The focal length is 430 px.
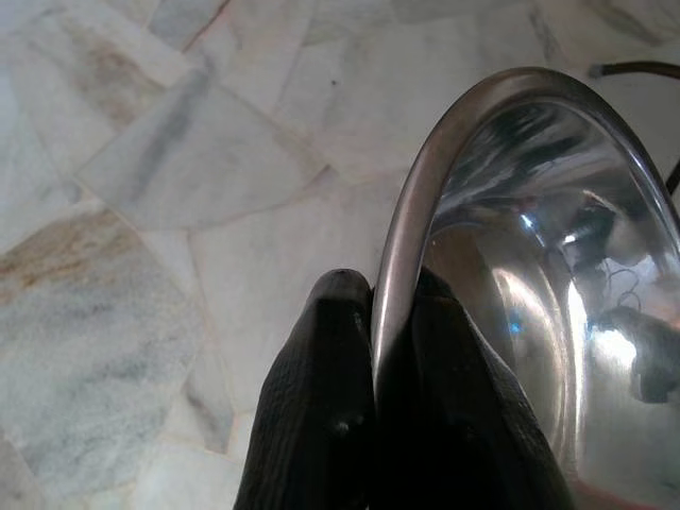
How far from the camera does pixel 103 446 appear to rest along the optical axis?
672mm

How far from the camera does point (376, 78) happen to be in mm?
908

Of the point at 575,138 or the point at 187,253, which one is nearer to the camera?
the point at 575,138

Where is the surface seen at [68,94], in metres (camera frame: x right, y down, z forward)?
(-0.567, -0.340, 0.877)

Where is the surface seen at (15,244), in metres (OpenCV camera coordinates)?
(-0.590, -0.025, 0.768)

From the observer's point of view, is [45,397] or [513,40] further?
[513,40]

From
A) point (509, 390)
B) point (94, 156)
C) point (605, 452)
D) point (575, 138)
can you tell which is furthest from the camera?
point (94, 156)

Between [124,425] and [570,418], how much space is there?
0.706 meters

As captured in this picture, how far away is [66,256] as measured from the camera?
76.4 centimetres

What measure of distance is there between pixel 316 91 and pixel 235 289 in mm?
447

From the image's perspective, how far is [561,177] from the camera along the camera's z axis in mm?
154

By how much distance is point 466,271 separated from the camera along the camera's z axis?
152 millimetres

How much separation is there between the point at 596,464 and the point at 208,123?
872 mm

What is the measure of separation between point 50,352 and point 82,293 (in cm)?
10.5

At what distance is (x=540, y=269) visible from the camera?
0.554ft

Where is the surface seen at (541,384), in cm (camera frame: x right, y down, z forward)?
(7.6, 4.8, 16.5)

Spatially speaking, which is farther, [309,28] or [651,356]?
[309,28]

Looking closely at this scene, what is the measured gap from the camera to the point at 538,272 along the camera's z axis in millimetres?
169

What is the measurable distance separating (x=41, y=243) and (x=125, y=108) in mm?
313

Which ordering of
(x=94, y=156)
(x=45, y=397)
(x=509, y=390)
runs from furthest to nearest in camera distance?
(x=94, y=156) → (x=45, y=397) → (x=509, y=390)

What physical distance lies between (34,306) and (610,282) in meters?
0.853

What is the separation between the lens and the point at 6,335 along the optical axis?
2.353 feet

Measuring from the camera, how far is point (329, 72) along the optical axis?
90.9 cm
